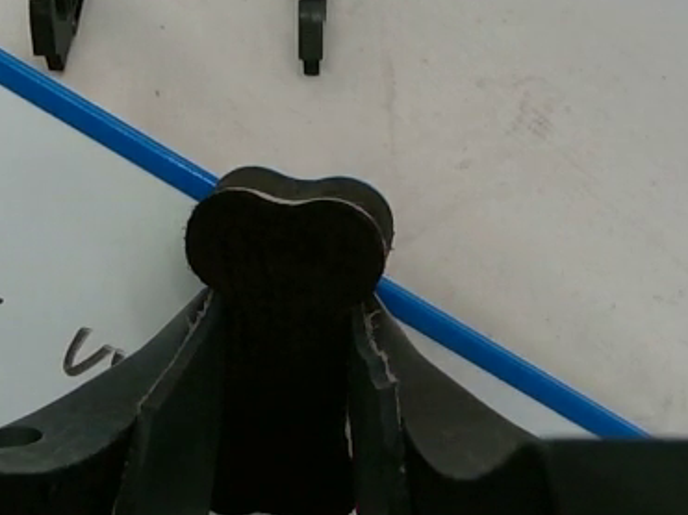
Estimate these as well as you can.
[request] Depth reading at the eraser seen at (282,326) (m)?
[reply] 0.138 metres.
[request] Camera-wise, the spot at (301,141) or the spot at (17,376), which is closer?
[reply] The spot at (17,376).
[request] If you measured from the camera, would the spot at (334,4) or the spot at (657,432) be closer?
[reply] The spot at (657,432).
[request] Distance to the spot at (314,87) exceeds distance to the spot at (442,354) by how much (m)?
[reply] 0.236 metres.
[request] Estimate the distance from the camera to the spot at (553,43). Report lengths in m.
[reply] 0.397 metres.
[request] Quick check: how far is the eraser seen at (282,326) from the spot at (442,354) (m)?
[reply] 0.037 metres.
